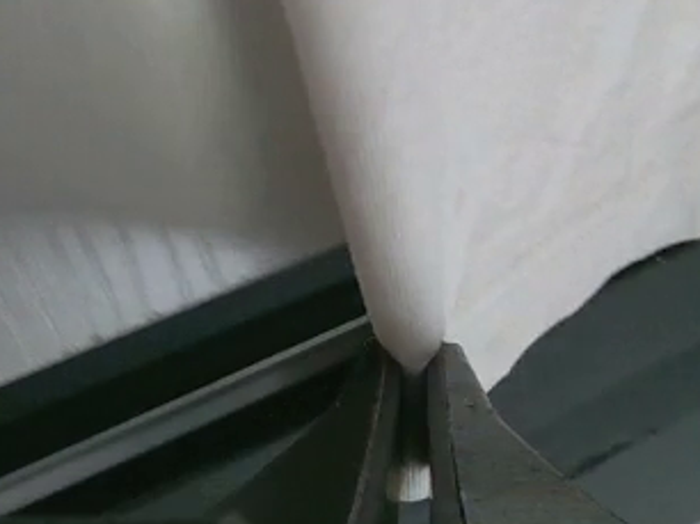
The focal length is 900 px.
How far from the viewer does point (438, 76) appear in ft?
0.425

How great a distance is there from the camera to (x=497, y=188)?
0.487 ft

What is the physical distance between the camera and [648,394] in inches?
8.75

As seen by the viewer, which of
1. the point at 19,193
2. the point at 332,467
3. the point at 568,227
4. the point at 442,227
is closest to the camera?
the point at 332,467

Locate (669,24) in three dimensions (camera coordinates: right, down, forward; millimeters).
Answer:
(56, -41, 152)

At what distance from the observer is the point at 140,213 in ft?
0.428

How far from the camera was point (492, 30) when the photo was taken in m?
0.133

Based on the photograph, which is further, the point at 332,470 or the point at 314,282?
the point at 314,282

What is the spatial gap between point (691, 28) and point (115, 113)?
0.330 feet

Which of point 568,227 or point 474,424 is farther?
point 568,227

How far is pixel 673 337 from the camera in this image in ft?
0.699

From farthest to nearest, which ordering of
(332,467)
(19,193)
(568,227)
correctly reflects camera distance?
(568,227)
(19,193)
(332,467)

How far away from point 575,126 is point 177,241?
70mm

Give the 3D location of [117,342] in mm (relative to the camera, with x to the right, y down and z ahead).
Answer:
(-36, 12, 144)

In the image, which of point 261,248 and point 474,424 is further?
point 261,248

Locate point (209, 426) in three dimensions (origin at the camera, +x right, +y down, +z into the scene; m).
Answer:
(-0.025, 0.029, 0.163)

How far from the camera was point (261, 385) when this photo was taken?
16.3 centimetres

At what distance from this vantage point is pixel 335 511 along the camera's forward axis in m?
0.080

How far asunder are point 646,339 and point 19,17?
0.156 metres

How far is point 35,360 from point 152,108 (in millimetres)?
43

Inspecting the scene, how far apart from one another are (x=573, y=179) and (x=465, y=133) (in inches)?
1.20

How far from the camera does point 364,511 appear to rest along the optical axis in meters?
0.080
